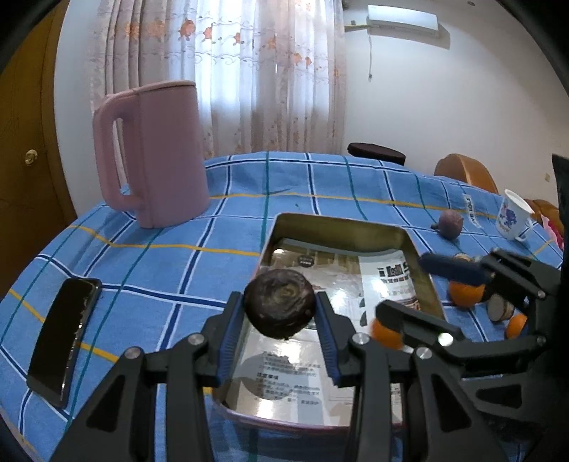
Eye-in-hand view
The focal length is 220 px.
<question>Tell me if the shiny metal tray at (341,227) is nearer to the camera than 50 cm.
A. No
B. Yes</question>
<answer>B. Yes</answer>
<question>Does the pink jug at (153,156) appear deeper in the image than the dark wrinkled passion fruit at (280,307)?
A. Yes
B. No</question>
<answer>A. Yes</answer>
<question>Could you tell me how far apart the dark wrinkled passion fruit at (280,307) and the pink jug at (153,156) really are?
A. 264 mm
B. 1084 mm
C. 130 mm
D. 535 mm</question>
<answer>A. 264 mm</answer>
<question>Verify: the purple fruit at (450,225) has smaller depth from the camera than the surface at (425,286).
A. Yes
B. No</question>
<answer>B. No</answer>
